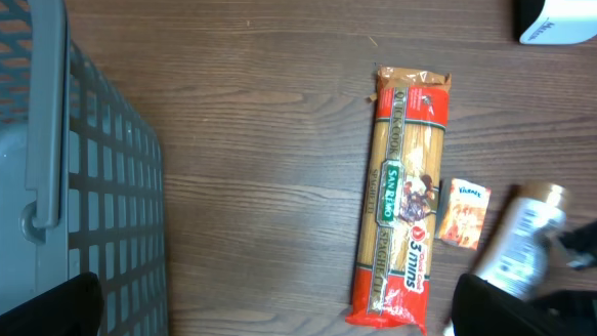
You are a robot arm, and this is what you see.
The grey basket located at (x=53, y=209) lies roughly thirteen centimetres from the fingertips.
